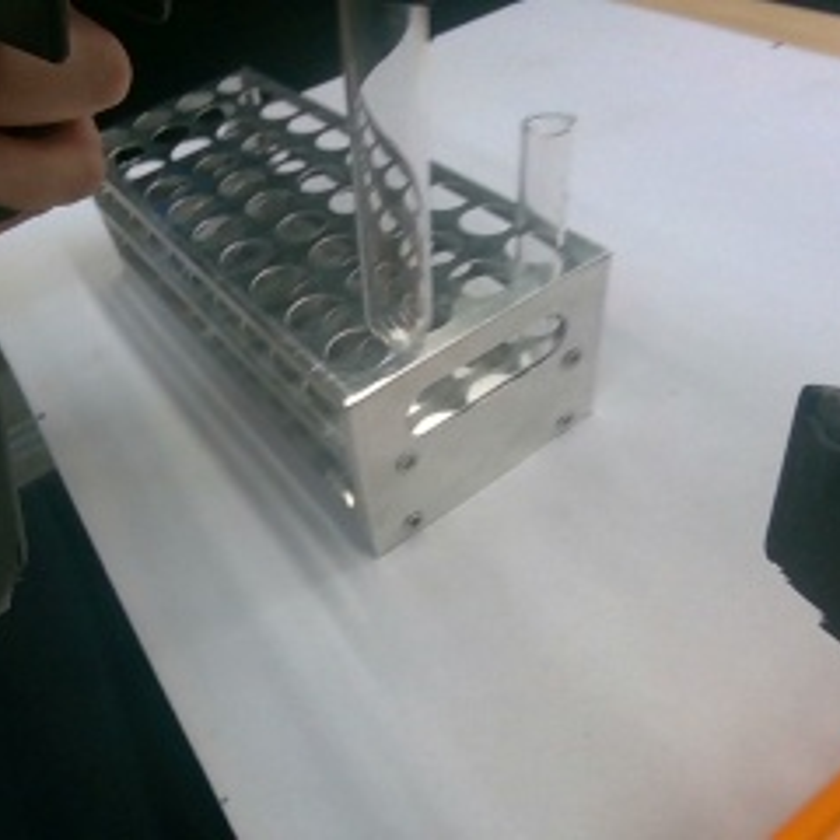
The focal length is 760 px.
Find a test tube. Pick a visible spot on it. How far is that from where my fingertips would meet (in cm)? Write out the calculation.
Where the fingertips would meet: pixel (398, 478), depth ≈ 11.2 cm
Test tube: pixel (547, 131), depth ≈ 21.5 cm
Forward = object depth - fingertip depth = 21.5 - 11.2 = 10.3 cm
Right of the fingertips ≈ 5.1 cm
Down from the fingertips ≈ -9.1 cm
Distance = sqrt(forward^2 + right^2 + down^2) = sqrt(10.3^2 + 5.1^2 + (-9.1)^2) = 14.7 cm
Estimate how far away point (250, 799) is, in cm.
21.0
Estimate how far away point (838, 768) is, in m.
0.191
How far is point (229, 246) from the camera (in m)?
0.274
